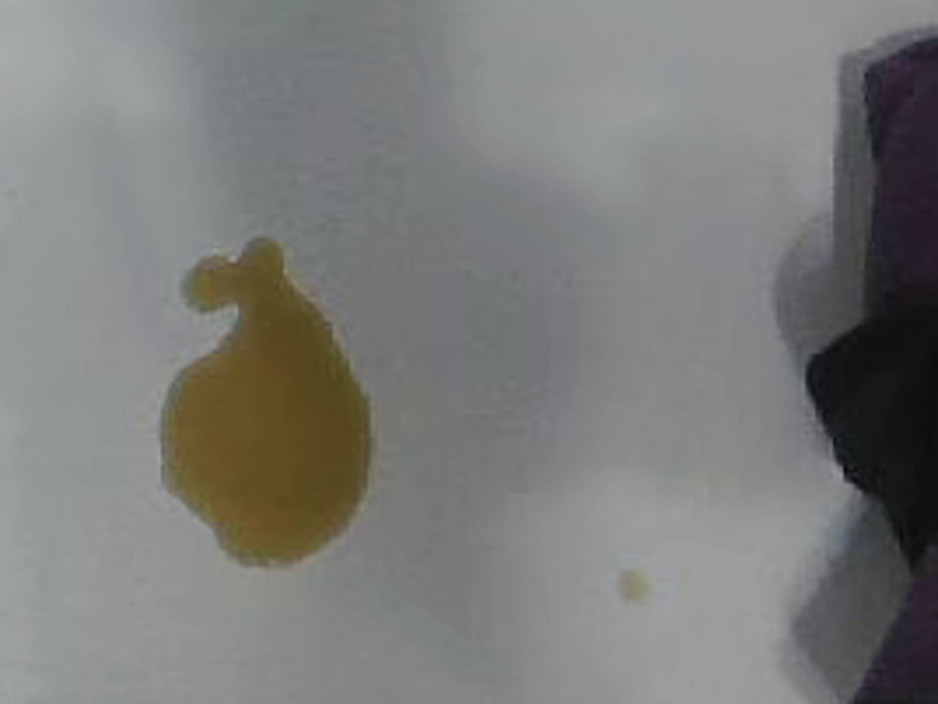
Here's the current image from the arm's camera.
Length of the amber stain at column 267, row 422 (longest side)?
5.8 cm
